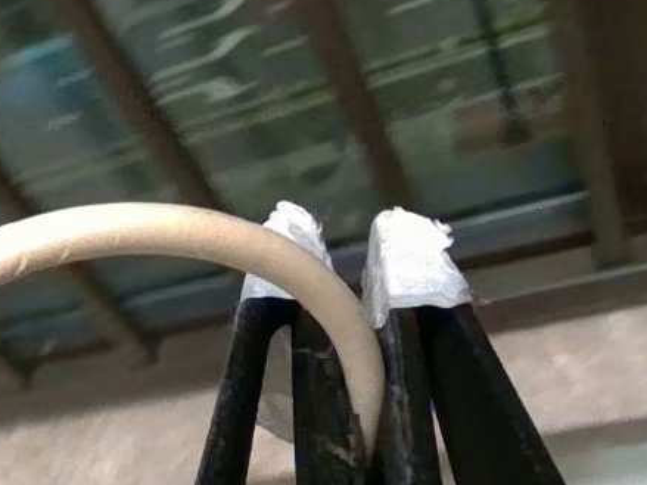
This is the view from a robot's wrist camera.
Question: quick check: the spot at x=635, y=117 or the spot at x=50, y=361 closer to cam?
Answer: Closer: the spot at x=635, y=117

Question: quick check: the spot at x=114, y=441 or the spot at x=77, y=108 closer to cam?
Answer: Closer: the spot at x=77, y=108

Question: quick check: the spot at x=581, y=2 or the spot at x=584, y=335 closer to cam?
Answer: Closer: the spot at x=581, y=2

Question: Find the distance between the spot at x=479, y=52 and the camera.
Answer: 61.8 centimetres from the camera.

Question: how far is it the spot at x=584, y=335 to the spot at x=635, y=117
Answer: Looks like 18.1 centimetres.

